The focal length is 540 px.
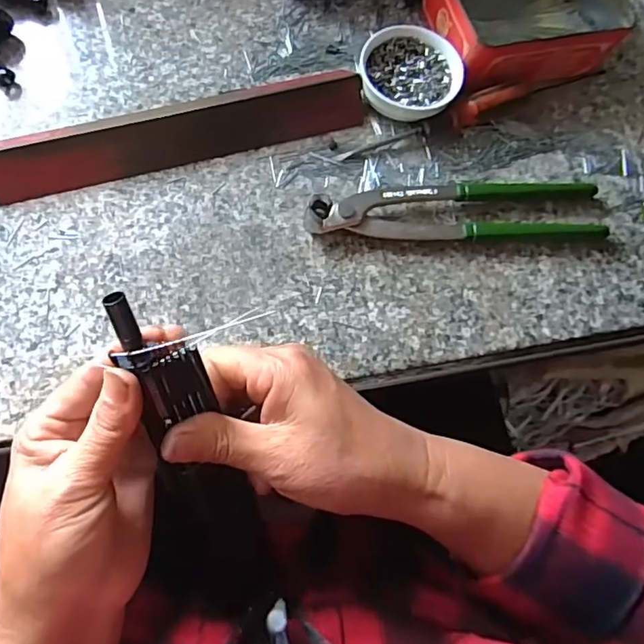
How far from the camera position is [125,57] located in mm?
370

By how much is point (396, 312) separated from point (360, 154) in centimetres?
11.5

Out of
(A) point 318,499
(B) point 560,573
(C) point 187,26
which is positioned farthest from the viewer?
(C) point 187,26

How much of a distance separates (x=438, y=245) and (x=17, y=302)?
27.4cm

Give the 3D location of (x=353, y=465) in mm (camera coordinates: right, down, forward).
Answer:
(11, 60, 259)

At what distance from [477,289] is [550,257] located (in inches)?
2.33

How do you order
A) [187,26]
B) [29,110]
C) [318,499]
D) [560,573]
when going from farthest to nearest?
[187,26]
[29,110]
[560,573]
[318,499]

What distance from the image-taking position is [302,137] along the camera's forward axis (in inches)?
14.90

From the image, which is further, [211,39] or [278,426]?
[211,39]

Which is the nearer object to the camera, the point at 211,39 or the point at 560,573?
the point at 560,573

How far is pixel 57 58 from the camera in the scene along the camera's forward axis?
0.36 metres

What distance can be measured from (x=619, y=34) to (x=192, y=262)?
13.49 inches

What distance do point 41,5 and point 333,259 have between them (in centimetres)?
30.2

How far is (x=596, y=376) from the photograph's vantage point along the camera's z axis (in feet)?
2.77

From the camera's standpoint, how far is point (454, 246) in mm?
377

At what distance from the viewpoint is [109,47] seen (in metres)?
0.37

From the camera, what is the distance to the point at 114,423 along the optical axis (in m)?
0.23

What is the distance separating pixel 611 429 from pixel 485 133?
66.0cm

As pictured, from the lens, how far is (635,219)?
16.03 inches

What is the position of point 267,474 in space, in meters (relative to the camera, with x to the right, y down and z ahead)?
(-0.027, 0.066, 0.259)

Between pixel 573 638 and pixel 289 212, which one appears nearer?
pixel 573 638

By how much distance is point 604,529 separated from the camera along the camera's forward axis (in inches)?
11.78

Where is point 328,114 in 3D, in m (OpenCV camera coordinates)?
(0.003, -0.152, 0.379)
